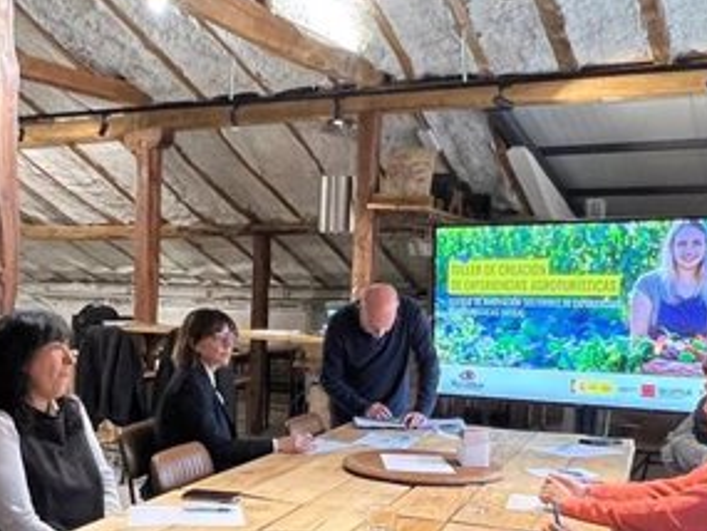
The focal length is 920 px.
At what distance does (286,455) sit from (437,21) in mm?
3170

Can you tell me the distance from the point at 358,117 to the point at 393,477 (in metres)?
3.86

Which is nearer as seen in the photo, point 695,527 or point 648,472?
point 695,527

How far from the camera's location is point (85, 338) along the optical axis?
611 centimetres

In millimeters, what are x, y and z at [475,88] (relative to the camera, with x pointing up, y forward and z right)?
(1068, 5935, 731)

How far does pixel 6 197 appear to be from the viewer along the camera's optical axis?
145 inches

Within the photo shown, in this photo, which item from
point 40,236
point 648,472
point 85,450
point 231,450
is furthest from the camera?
point 40,236

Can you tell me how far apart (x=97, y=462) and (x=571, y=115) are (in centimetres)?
517

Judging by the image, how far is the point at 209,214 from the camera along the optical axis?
29.9 feet

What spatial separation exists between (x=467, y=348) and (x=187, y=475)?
296cm

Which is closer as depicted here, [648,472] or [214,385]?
[214,385]

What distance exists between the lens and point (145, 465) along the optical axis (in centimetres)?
333

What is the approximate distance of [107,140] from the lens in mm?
7711

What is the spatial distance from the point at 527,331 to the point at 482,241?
0.62m

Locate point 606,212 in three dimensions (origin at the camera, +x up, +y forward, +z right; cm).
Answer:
(44, 867, 227)

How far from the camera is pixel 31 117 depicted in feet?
25.1

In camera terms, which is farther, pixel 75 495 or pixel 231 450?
pixel 231 450

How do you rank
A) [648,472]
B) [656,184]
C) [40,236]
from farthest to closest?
[40,236]
[656,184]
[648,472]

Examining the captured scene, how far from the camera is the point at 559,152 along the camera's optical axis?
7.83 m

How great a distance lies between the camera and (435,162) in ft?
22.3

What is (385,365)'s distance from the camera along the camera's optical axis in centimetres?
453

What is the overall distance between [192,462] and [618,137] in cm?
523

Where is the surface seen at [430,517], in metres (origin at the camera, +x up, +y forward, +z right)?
(-0.70, 2.48, 0.21)
